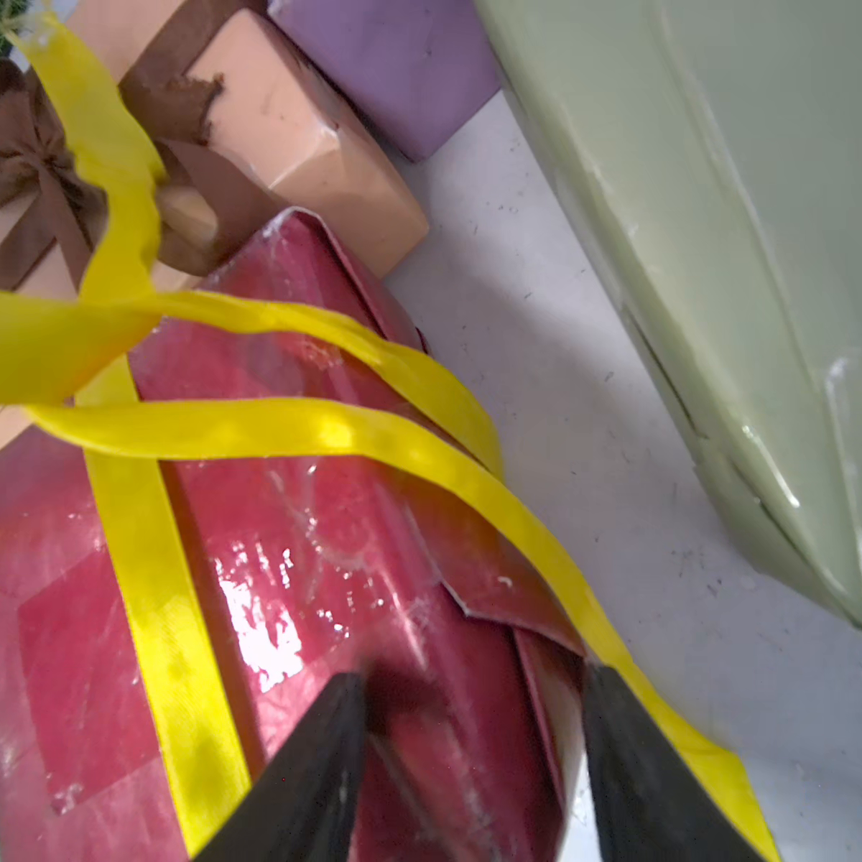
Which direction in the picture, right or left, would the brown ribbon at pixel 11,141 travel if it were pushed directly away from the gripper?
left
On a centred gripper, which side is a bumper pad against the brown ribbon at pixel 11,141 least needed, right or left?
right
